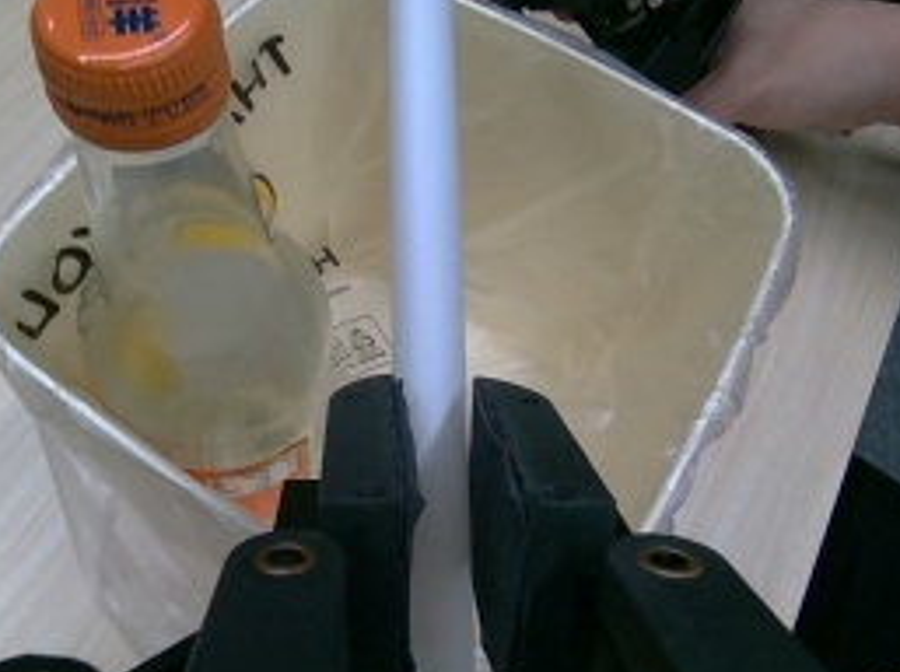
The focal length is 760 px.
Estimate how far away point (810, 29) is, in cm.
31.2
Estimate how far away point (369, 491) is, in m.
0.08
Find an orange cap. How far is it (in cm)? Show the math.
Location: (131, 43)
Opposite edges: (40, 68), (225, 68)
Size in pixels = 225 - 40 = 185 px
Real size ~ 2.7 cm
Depth = focal length * real size / size in pixels = 760 * 2.7 / 185 = 11.1 cm
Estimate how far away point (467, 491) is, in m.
0.11
